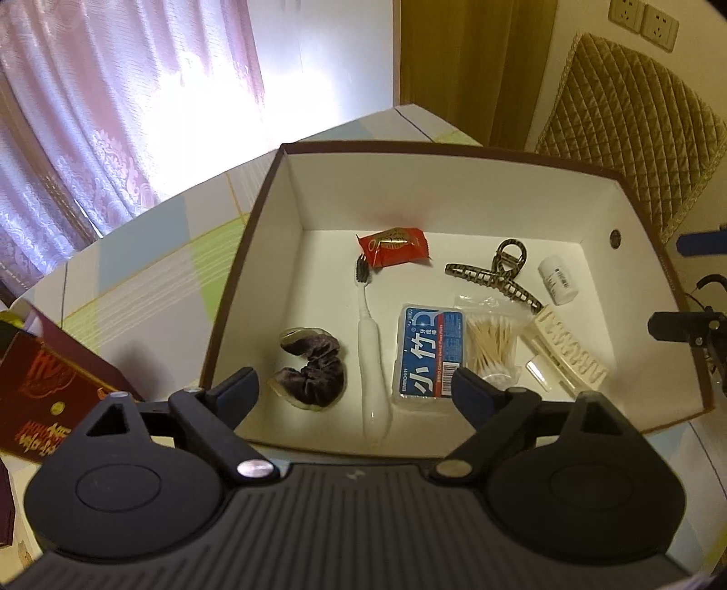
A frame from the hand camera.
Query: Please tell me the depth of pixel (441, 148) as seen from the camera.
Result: The camera sees pixel (441, 148) at a depth of 10.6 inches.
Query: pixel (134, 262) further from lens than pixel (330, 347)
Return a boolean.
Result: true
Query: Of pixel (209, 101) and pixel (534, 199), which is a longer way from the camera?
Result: For pixel (209, 101) versus pixel (534, 199), the deeper object is pixel (209, 101).
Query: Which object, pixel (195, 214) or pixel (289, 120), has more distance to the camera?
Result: Of pixel (195, 214) and pixel (289, 120), the more remote from the camera is pixel (289, 120).
